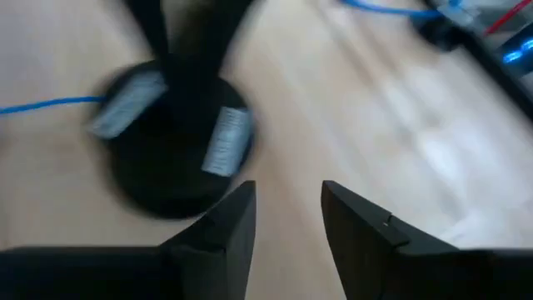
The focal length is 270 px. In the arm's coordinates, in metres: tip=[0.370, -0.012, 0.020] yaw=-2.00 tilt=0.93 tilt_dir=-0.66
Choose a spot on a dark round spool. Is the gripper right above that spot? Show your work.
Dark round spool: at (158, 151)
Where the gripper would land: (268, 215)
Gap right in the image ≈ -0.057 m
Gap up in the image ≈ 0.018 m
Image right, in the arm's axes = (cos(yaw), sin(yaw)) = (cos(-2.00), sin(-2.00)) = (-0.416, -0.909)
Image up, in the arm's axes = (-sin(yaw), cos(yaw)) = (0.909, -0.416)
Move = gap right · image right + gap up · image up = -0.057 · (-0.416, -0.909) + 0.018 · (0.909, -0.416) = (0.040, 0.044) m
New position = tip + move = (0.370, -0.012) + (0.040, 0.044) = (0.410, 0.032) m
Length of the move = √(0.040² + 0.044²) = 0.059 m
Lined up (within 0.02 m)? 0.059 ≥ 0.02, so no
